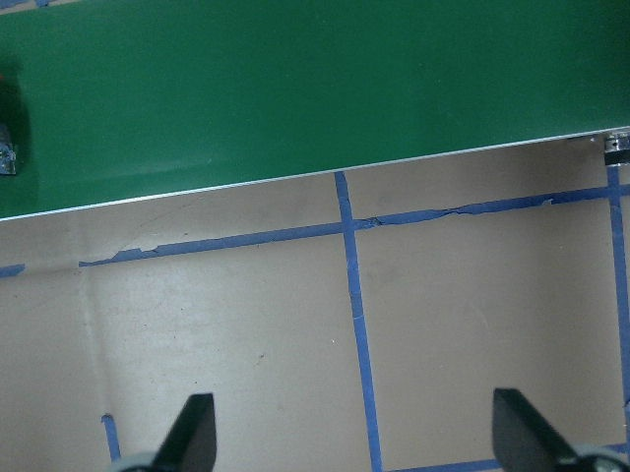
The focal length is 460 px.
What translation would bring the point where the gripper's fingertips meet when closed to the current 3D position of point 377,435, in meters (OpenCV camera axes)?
(0.045, 0.130, 0.270)

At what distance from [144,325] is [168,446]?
13.32 inches

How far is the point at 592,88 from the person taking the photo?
33.2cm

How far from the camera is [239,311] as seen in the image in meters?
0.423

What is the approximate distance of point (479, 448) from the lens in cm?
42.8

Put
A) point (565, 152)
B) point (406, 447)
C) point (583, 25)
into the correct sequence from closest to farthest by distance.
point (583, 25) < point (565, 152) < point (406, 447)

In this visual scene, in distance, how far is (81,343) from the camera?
42.9 centimetres

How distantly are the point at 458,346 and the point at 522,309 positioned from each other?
67mm

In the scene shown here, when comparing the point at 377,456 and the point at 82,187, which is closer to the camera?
the point at 82,187

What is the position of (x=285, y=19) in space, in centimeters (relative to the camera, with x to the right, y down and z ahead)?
(-2.3, -15.8, 33.3)

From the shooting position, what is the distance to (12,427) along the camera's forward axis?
1.436 feet

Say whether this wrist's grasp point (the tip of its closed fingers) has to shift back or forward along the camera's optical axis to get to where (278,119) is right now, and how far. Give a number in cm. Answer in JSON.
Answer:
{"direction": "forward", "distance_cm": 17.8}

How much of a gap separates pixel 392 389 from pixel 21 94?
39.5cm

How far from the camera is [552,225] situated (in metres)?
0.409

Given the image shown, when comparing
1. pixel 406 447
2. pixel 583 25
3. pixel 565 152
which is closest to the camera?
pixel 583 25

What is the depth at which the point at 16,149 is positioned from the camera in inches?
13.70

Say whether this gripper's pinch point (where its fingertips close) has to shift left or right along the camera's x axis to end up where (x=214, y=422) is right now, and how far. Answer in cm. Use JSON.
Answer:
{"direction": "left", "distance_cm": 4.5}

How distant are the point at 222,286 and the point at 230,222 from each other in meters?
0.060

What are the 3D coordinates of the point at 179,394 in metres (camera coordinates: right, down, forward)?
(-0.129, 0.150, 0.431)

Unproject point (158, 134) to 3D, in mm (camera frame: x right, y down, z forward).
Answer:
(-118, -76, 343)

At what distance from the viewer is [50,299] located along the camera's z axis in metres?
0.425

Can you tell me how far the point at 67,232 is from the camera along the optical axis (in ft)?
1.376

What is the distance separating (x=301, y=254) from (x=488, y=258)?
0.554ft

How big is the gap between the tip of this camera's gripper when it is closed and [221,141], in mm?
237

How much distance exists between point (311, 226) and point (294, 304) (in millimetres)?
73

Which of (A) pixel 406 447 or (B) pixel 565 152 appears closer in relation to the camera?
(B) pixel 565 152

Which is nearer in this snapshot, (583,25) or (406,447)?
(583,25)
